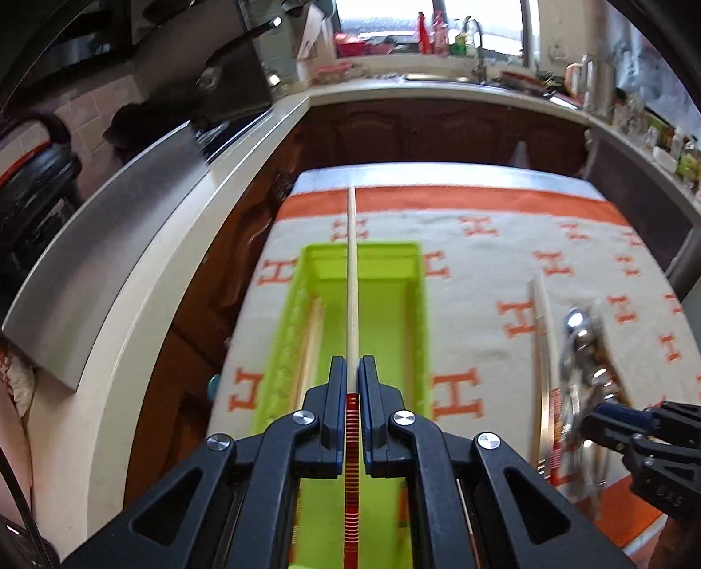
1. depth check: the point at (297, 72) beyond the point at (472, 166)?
Yes.
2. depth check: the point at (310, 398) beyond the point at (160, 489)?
Yes.
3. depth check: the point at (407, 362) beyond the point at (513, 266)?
No.
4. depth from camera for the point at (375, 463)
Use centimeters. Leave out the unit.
6.2
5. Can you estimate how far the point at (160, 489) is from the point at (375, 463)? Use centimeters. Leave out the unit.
5.9
